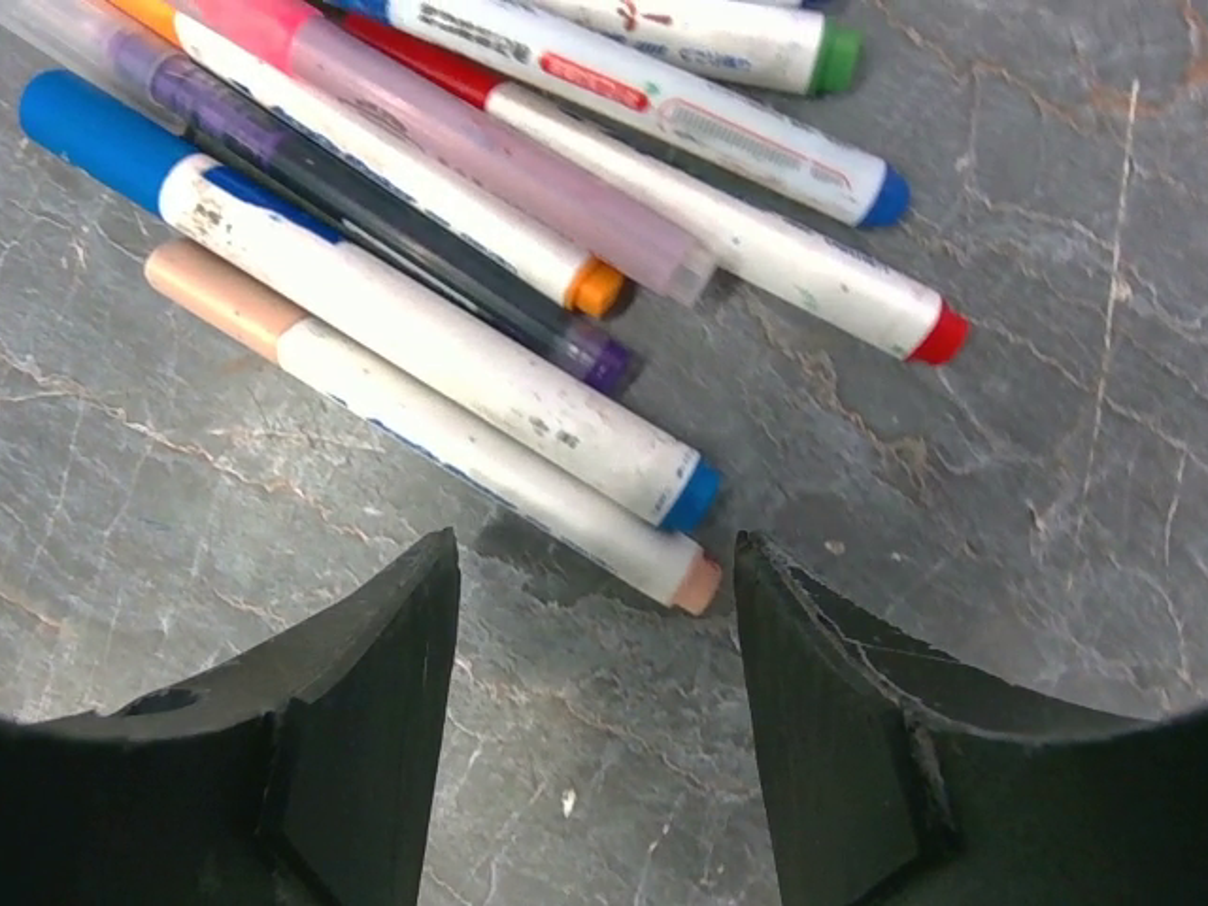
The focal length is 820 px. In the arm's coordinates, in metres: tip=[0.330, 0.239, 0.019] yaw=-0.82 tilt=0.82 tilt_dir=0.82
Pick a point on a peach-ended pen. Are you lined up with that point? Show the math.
Peach-ended pen: pixel (433, 425)
Going straight down, the gripper lands at: (597, 547)
Offset right in the picture ≈ -0.030 m
Offset up in the picture ≈ 0.022 m
Picture right, in the arm's axes = (cos(yaw), sin(yaw)) = (cos(-0.82), sin(-0.82)) = (0.682, -0.731)
Picture up, in the arm's axes = (-sin(yaw), cos(yaw)) = (0.731, 0.682)
Move = offset right × picture right + offset up × picture up = -0.030 × (0.682, -0.731) + 0.022 × (0.731, 0.682) = (-0.004, 0.037) m
New position = tip + move = (0.330, 0.239) + (-0.004, 0.037) = (0.326, 0.276) m
Distance to move = √((-0.004)² + 0.037²) = 0.037 m
Lined up (within 0.02 m)? 0.037 ≥ 0.02, so no
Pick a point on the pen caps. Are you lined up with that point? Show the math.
Pen caps: pixel (93, 133)
Going straight down, the gripper lands at: (597, 547)
Offset right in the picture ≈ -0.089 m
Offset up in the picture ≈ 0.073 m
Picture right, in the arm's axes = (cos(yaw), sin(yaw)) = (cos(-0.82), sin(-0.82)) = (0.682, -0.731)
Picture up, in the arm's axes = (-sin(yaw), cos(yaw)) = (0.731, 0.682)
Move = offset right × picture right + offset up × picture up = -0.089 × (0.682, -0.731) + 0.073 × (0.731, 0.682) = (-0.007, 0.115) m
New position = tip + move = (0.330, 0.239) + (-0.007, 0.115) = (0.323, 0.354) m
Distance to move = √((-0.007)² + 0.115²) = 0.115 m
Lined up (within 0.02 m)? 0.115 ≥ 0.02, so no
